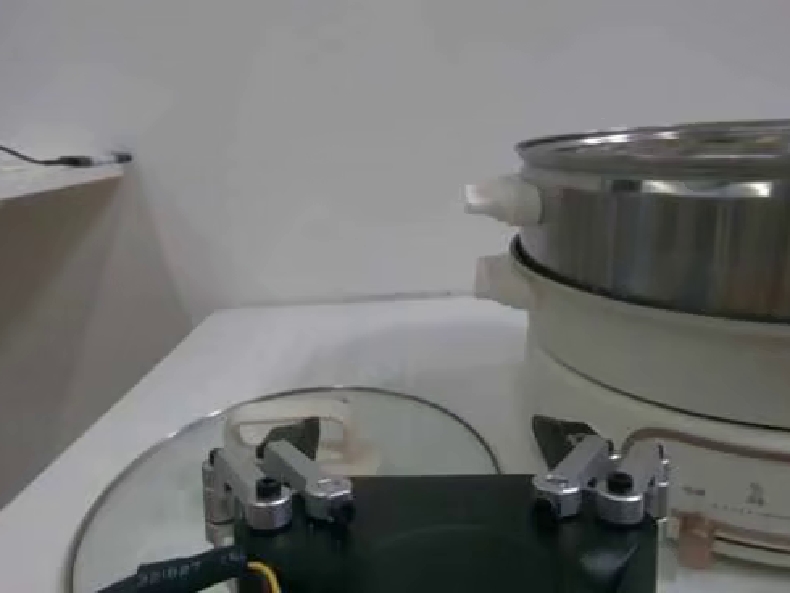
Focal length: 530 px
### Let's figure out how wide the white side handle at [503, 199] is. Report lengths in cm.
roughly 4.5 centimeters

